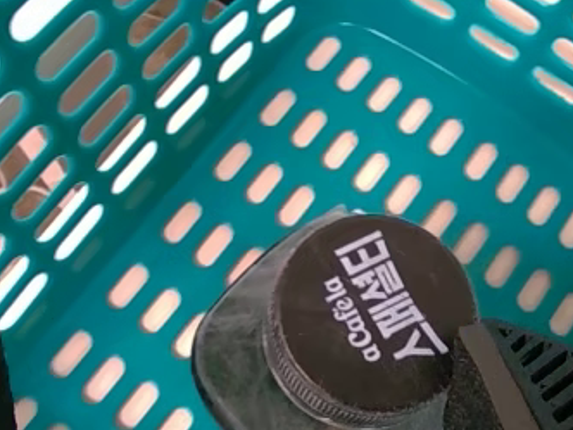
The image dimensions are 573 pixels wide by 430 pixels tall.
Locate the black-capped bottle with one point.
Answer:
[365, 318]

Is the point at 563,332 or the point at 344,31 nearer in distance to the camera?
the point at 563,332

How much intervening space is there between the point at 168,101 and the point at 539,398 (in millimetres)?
206

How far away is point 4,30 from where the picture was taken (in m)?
0.182

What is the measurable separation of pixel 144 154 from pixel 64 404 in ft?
0.358

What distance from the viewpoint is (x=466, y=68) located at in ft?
1.089

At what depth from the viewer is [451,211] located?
1.040 feet

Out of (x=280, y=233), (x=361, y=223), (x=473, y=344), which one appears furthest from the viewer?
(x=280, y=233)

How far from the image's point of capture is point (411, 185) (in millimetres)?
320

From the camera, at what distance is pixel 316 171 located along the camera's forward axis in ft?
1.045

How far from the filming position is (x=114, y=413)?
10.79 inches

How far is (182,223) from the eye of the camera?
305 mm

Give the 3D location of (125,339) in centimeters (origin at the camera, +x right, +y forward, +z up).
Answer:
(-6.9, 28.5, -5.4)

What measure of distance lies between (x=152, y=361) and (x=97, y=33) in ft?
0.448

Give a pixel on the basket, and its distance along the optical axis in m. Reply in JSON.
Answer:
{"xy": [551, 208], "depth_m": 0.321}

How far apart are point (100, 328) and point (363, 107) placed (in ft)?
0.526

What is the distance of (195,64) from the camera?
0.276 metres

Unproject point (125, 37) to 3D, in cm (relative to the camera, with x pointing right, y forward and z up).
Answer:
(-5.3, 22.7, 5.8)

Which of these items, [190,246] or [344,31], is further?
[344,31]
